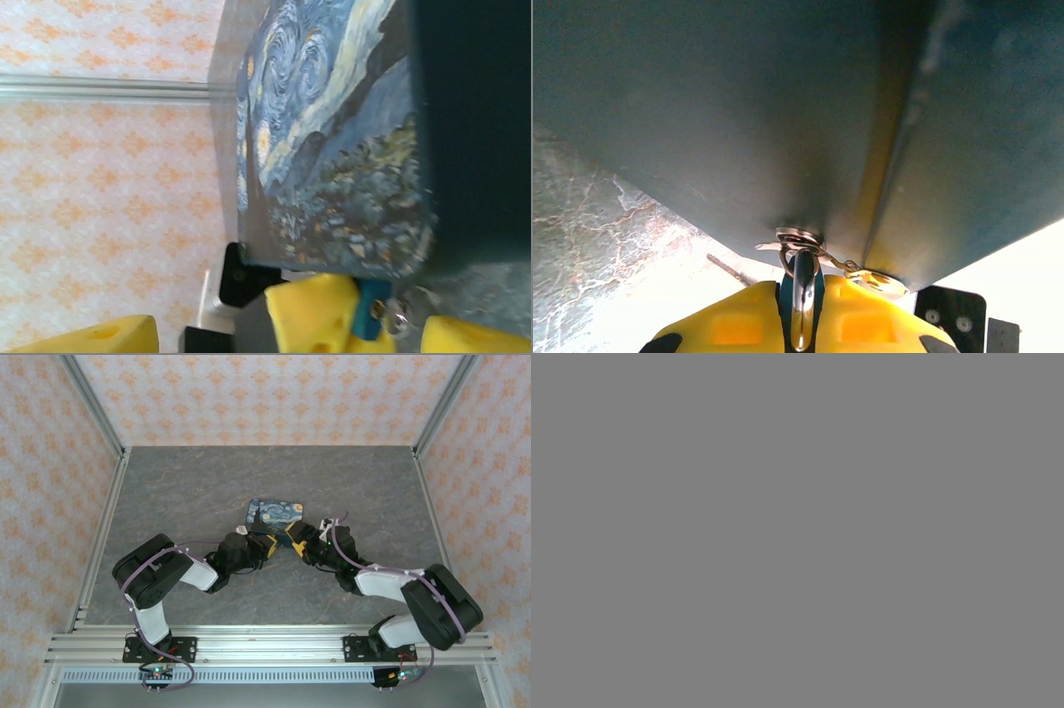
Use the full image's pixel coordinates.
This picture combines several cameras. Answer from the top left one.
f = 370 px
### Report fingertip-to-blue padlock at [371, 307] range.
6 centimeters

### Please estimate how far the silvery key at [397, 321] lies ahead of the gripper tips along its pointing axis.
3 centimeters

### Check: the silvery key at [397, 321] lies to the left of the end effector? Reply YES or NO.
NO

